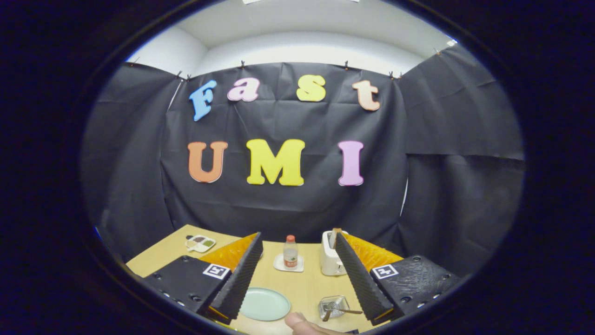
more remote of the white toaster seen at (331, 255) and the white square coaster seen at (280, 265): The white square coaster.
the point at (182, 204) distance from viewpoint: 83.9 cm.
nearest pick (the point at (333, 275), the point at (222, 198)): The point at (333, 275).
